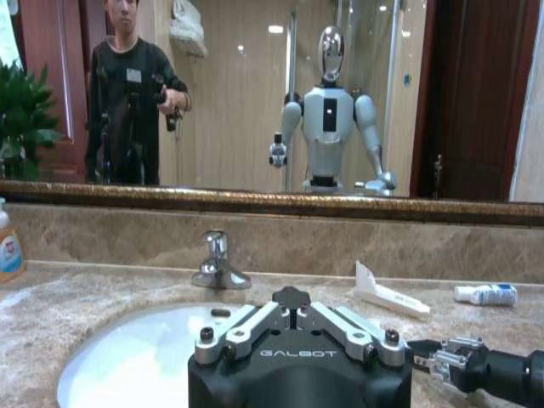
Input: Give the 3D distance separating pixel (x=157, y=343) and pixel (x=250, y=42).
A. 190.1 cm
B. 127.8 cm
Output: A.
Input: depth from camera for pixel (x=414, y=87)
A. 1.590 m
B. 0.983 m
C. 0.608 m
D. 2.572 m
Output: A.
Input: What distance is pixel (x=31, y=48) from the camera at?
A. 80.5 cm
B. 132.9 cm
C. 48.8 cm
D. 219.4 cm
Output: B.
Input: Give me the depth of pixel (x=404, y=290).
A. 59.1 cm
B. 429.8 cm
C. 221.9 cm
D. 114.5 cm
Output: A.
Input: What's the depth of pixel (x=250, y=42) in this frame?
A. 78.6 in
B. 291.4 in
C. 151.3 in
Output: A.
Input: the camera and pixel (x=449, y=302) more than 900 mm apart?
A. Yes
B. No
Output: B.
